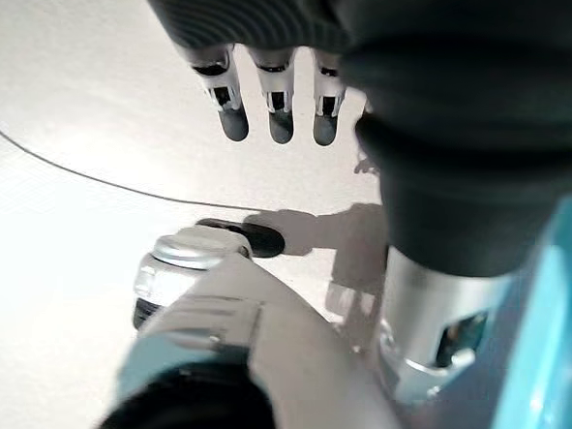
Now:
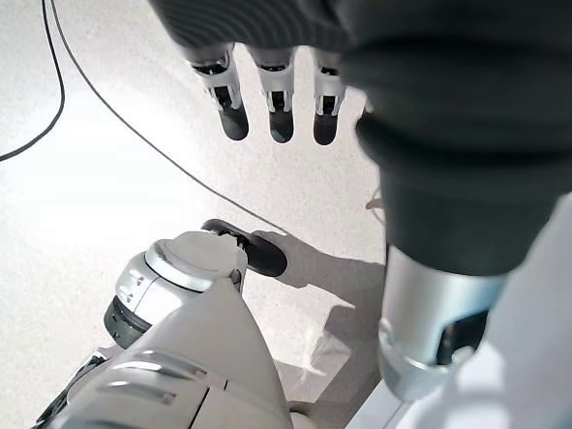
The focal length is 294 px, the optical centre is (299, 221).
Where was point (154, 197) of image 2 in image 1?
[142, 223]
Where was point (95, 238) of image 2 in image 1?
[102, 283]
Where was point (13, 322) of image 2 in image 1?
[56, 390]
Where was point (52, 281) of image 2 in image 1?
[78, 337]
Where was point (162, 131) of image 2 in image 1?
[124, 158]
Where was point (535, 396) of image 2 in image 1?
[547, 261]
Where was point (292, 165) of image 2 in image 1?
[260, 146]
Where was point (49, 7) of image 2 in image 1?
out of view
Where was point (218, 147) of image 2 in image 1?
[184, 155]
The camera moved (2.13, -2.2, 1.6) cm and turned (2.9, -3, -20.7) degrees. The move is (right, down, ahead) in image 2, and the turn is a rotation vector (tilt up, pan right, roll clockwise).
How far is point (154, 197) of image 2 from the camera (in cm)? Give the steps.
In image 1: (142, 223)
Lens distortion: small
Corrected for the turn = (142, 223) rotated by (-2.9, 3, 20.7) degrees = (168, 186)
Parallax in x = 168 - 154 = 14 px
Pixels from centre = 168 - 299 = -131 px
Depth = (focal length · move right - pixels from centre · move ahead) / parallax = (294 · 2.13 - (-131) · 1.6) / 14 = (626.22 - (-209.6)) / 14 = 835.82 / 14 = 59.7 cm
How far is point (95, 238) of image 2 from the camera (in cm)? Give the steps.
In image 1: (102, 283)
Lens distortion: small
Corrected for the turn = (102, 283) rotated by (-2.9, 3, 20.7) degrees = (111, 227)
Parallax in x = 111 - 95 = 16 px
Pixels from centre = 111 - 299 = -188 px
Depth = (focal length · move right - pixels from centre · move ahead) / parallax = (294 · 2.13 - (-188) · 1.6) / 16 = (626.22 - (-300.8)) / 16 = 927.02 / 16 = 57.9 cm
